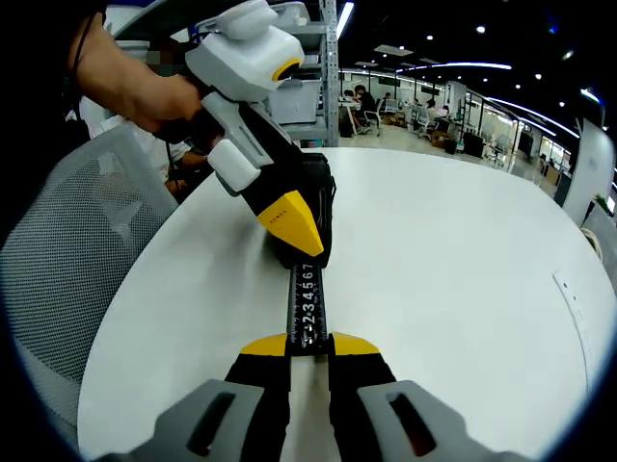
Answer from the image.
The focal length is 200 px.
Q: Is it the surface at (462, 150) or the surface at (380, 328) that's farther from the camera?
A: From the camera's viewpoint, the farther of the surface at (462, 150) and the surface at (380, 328) is the surface at (462, 150).
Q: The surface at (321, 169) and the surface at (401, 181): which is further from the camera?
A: Given the surface at (321, 169) and the surface at (401, 181), the farther one from the lens is the surface at (401, 181).
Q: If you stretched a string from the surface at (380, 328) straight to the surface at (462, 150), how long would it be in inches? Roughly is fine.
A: In the real scene, the surface at (380, 328) and the surface at (462, 150) are separated by 190 inches, point to point.
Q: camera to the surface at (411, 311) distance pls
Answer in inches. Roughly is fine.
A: The distance between the camera and the surface at (411, 311) comes out to 5 inches.
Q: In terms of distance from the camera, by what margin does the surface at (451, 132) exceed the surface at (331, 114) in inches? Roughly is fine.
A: Measured from the camera, the surface at (451, 132) sits behind the surface at (331, 114) by 92 inches.
